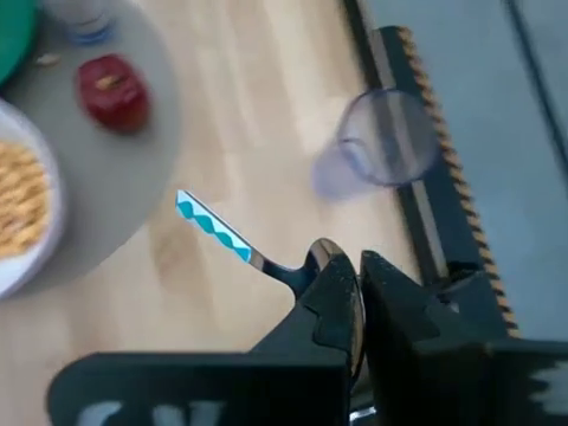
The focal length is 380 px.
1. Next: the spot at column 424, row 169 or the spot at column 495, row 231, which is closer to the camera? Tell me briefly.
The spot at column 424, row 169, I think.
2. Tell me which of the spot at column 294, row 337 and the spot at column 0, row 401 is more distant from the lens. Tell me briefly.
I'd go with the spot at column 0, row 401.
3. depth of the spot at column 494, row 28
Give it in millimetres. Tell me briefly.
That's 1712 millimeters.
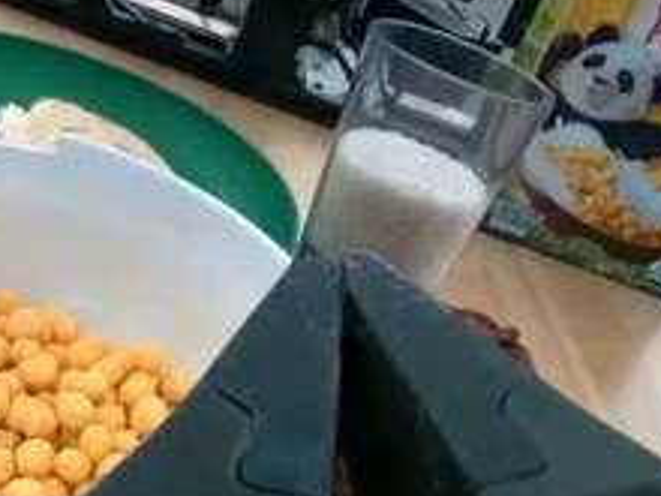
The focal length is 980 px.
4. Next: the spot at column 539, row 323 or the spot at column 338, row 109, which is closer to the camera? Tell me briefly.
The spot at column 539, row 323, I think.
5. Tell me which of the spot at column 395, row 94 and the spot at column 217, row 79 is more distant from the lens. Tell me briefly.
I'd go with the spot at column 217, row 79.
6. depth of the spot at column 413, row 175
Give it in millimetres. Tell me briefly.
That's 423 millimeters.
